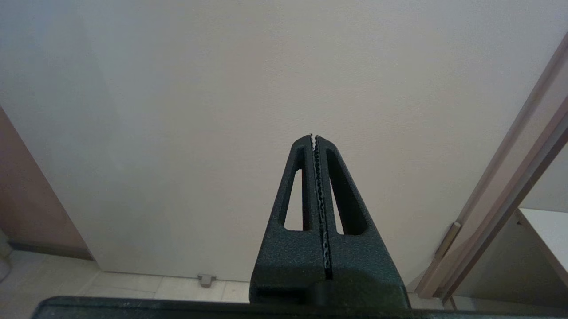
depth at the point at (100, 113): 47cm.
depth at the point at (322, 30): 37cm.
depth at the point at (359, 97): 43cm.
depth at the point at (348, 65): 40cm.
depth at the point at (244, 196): 58cm.
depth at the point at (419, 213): 57cm.
